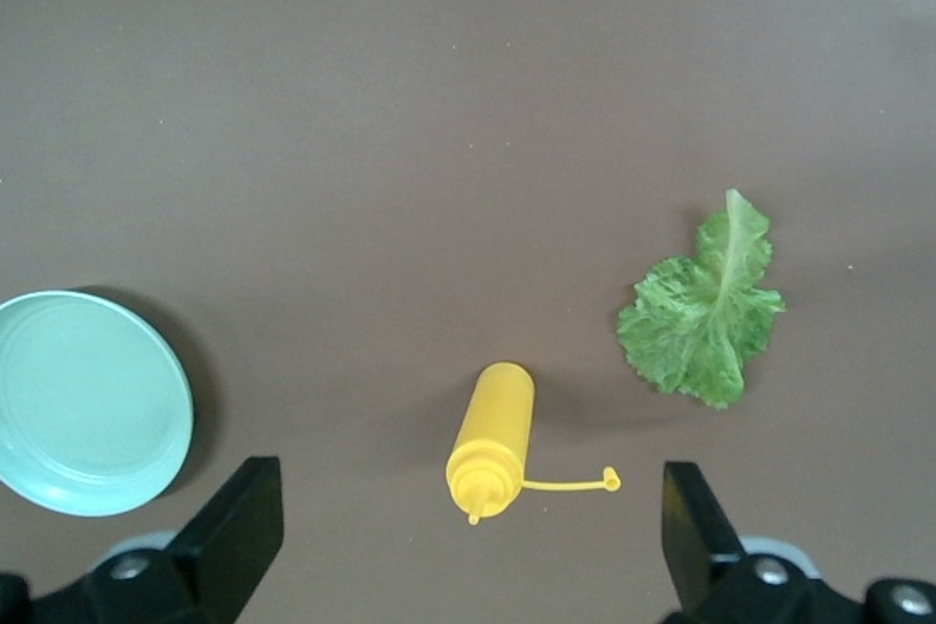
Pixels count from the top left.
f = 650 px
If the leaf @ 696,321 were picked up and set down at the yellow squeeze bottle @ 485,470, it would have traveled across the image to the left.
In image terms, the vertical direction the yellow squeeze bottle @ 485,470 must move to reach the leaf @ 696,321 is up.
